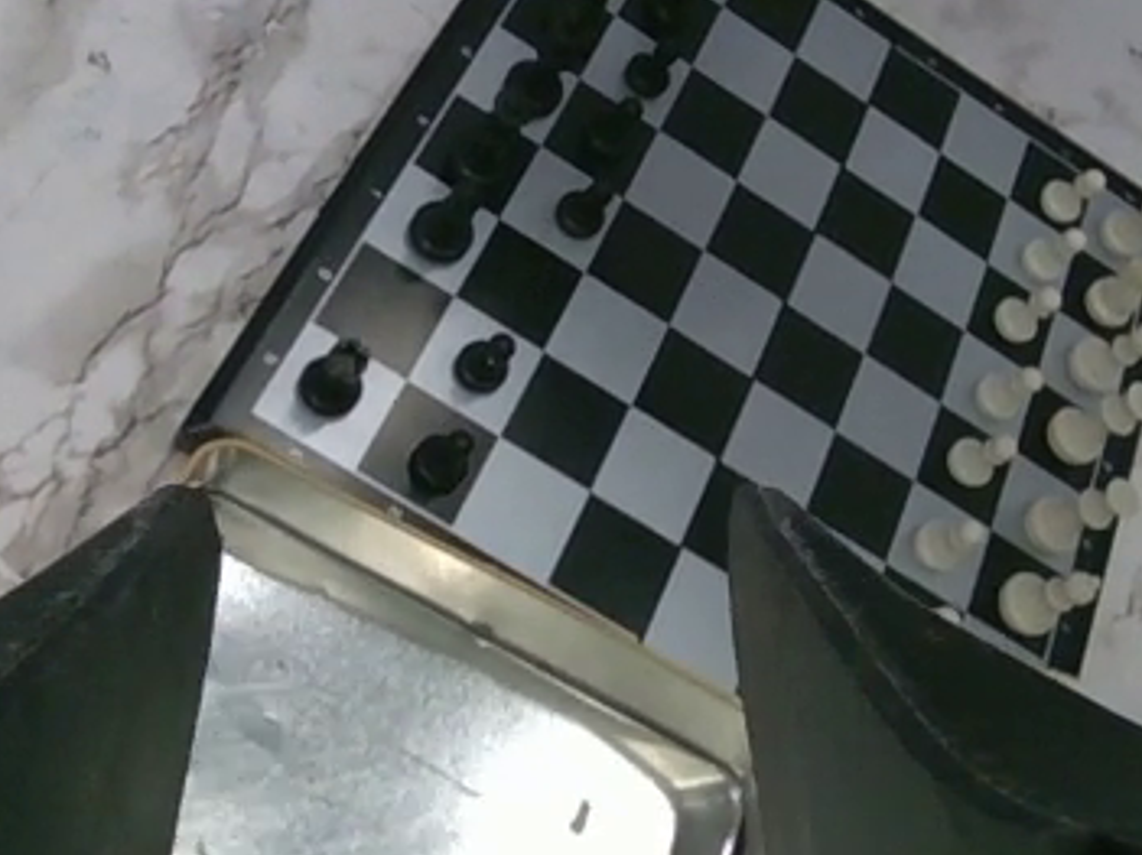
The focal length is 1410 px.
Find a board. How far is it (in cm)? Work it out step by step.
Pixel: (759, 339)
Opposite edges: (385, 119), (1103, 577)
Span in the image = sqrt((1103 - 385)**2 + (577 - 119)**2) = 852 px
Real span ~ 28.2 cm
Distance from the camera = focal length * real span / span in the image = 1410 * 28.2 / 852 = 46.7 cm
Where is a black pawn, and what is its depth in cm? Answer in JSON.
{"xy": [326, 388], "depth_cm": 39.4}
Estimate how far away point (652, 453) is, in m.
0.428
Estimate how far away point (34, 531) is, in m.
0.373
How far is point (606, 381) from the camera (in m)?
0.431
